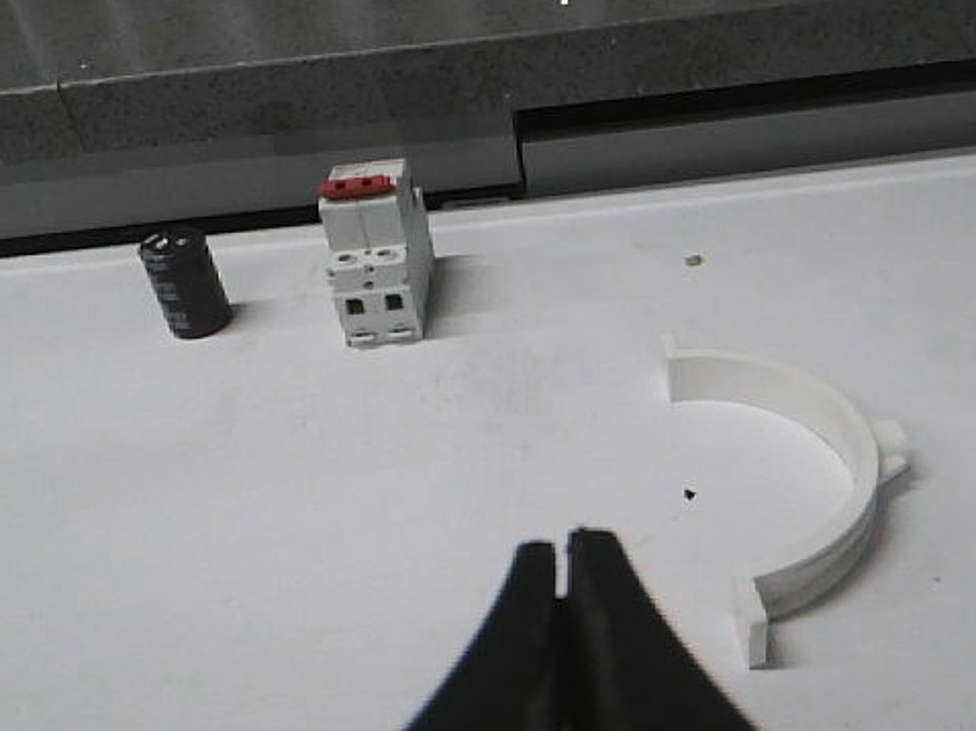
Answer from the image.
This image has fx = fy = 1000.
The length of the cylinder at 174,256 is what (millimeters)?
53 mm or so.
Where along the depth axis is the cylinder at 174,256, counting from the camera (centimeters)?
About 46.1 cm from the camera.
